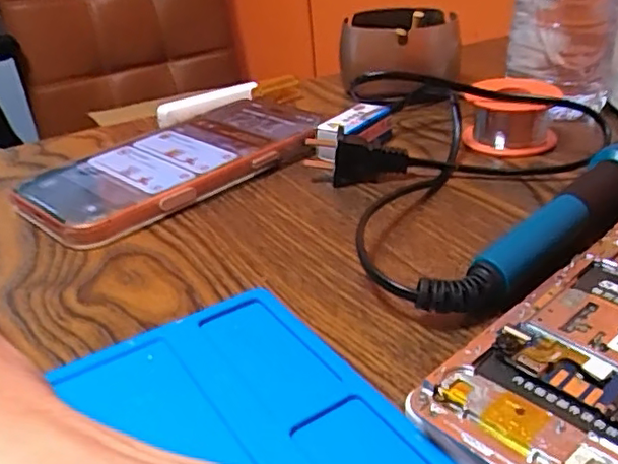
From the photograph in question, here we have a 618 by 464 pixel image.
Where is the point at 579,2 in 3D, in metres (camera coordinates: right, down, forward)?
(0.155, -0.131, 0.347)

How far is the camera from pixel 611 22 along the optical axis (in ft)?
1.20

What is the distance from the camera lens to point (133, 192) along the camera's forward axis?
309 millimetres

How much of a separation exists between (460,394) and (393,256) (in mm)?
104

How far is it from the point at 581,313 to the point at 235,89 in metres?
0.30

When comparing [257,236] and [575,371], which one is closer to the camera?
[575,371]

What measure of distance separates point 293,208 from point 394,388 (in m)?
0.13

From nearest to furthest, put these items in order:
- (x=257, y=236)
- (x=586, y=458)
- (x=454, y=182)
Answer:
(x=586, y=458) → (x=257, y=236) → (x=454, y=182)

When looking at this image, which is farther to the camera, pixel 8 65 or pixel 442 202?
pixel 8 65

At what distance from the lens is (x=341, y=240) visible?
27.2cm

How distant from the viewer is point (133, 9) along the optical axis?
1.17 metres

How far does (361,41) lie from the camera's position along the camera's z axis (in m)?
0.43

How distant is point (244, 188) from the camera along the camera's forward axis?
13.02 inches

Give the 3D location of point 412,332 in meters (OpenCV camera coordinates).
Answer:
(0.036, 0.035, 0.215)

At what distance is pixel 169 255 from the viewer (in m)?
0.28

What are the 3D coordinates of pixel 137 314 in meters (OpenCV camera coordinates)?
(-0.065, 0.031, 0.240)

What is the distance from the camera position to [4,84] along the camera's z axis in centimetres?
117.0

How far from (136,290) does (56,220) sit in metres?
0.07

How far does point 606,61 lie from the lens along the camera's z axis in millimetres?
377

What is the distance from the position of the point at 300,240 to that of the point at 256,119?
0.427 ft

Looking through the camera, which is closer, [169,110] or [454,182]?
[454,182]

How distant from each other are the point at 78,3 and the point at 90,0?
2.4 cm

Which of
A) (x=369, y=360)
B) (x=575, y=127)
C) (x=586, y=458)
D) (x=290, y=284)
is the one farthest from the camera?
(x=575, y=127)
